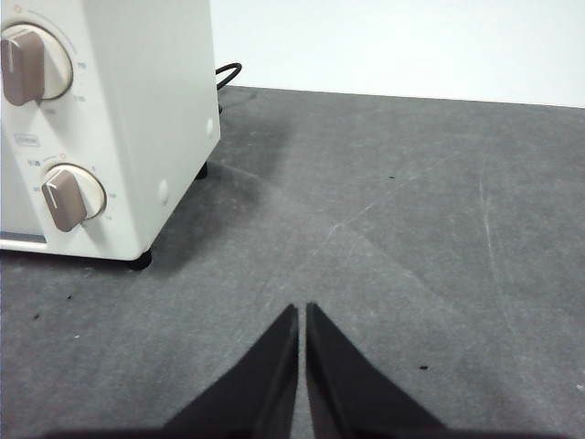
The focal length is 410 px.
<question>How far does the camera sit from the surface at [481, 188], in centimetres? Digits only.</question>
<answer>42.3</answer>
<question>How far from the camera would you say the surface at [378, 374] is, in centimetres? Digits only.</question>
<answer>8.1</answer>
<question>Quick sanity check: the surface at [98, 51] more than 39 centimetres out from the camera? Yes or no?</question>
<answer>no</answer>
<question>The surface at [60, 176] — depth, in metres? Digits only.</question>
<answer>0.231</answer>
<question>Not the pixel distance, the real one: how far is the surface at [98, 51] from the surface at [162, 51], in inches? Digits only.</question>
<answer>3.0</answer>
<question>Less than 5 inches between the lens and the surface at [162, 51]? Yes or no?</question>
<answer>no</answer>
